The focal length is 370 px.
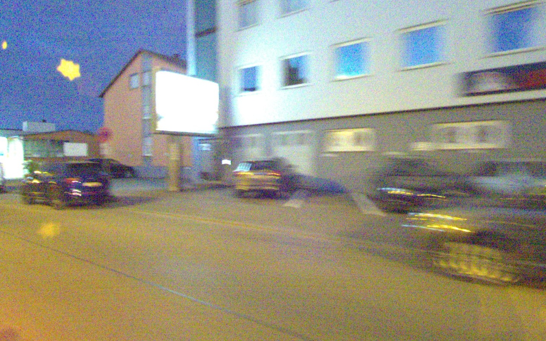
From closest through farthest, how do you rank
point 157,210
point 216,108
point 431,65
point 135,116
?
point 157,210 → point 431,65 → point 216,108 → point 135,116

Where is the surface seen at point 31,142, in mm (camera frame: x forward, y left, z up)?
(42725, 29779, 3363)

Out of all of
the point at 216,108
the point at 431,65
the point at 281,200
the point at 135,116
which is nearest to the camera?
the point at 281,200

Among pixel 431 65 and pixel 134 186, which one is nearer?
pixel 431 65

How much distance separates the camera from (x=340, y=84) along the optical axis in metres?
15.5

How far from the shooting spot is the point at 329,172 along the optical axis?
53.1ft

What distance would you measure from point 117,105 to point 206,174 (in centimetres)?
1637

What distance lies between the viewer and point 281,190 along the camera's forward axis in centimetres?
1322

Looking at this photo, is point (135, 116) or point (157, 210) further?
point (135, 116)

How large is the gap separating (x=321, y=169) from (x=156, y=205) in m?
7.36

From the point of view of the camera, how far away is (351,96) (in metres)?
15.3

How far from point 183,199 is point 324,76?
25.5ft

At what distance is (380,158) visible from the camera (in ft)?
41.2

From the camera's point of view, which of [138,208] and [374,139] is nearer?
[138,208]

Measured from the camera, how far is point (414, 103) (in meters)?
13.9

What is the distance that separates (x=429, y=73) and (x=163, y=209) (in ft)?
33.7

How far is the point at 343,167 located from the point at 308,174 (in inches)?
68.2

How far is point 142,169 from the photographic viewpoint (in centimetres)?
3084

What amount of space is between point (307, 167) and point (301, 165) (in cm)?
34

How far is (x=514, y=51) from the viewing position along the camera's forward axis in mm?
12204

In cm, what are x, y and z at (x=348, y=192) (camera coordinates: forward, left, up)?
(1486, -292, -82)

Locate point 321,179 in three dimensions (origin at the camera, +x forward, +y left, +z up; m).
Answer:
(16.40, -2.07, -0.37)

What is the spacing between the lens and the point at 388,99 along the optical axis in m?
14.4
